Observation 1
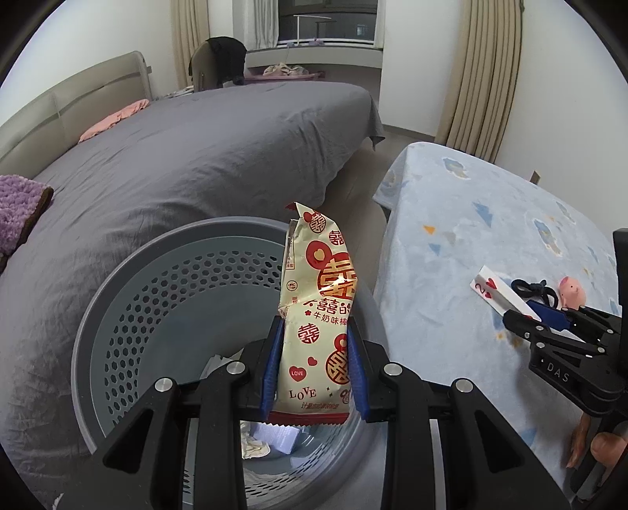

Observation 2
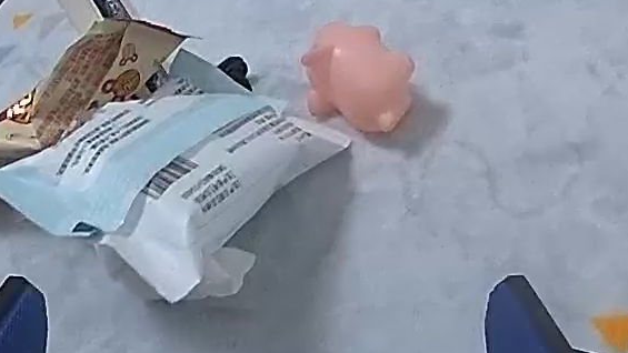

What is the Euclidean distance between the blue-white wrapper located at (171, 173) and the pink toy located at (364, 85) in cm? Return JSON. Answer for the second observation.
{"estimate_cm": 8.4}
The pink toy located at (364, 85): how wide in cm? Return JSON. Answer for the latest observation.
{"estimate_cm": 4.4}
